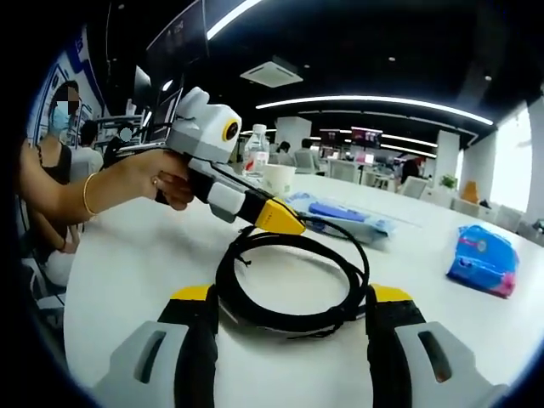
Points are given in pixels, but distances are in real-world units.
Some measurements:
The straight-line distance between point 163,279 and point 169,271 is 1.3 cm.
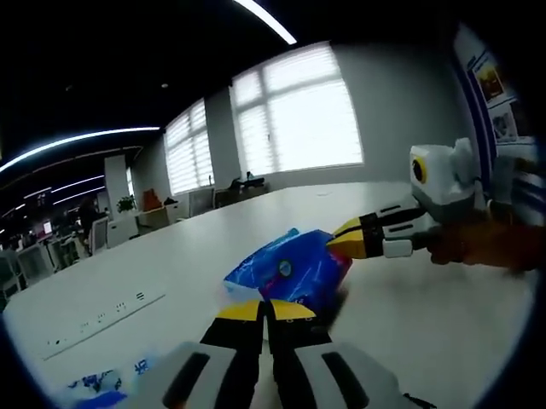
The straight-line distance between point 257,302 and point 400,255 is 14.9 cm.
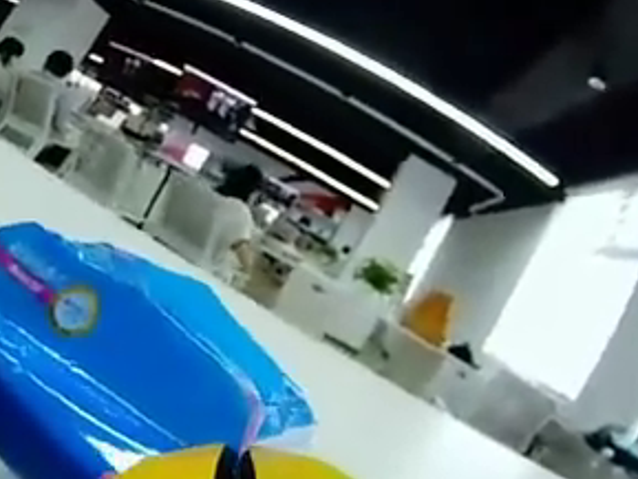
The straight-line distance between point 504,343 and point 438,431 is 244.2 cm.
